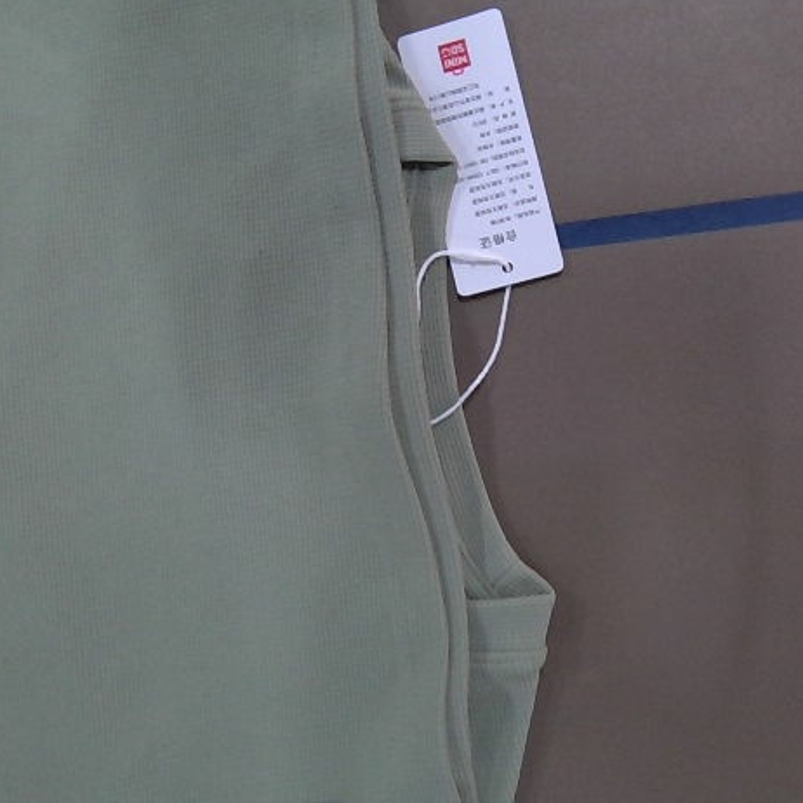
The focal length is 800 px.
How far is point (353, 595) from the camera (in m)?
0.292
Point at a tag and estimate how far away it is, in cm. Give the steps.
Pixel: (459, 65)
Edge pixels: (447, 24), (512, 283)
Span in the image = √((512 - 447)² + (283 - 24)²) = 267 px
Real span ≈ 9.9 cm
Depth = focal length × real span / span in the image = 800 × 9.9 / 267 = 29.7 cm
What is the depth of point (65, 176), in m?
0.305
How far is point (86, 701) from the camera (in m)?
0.304
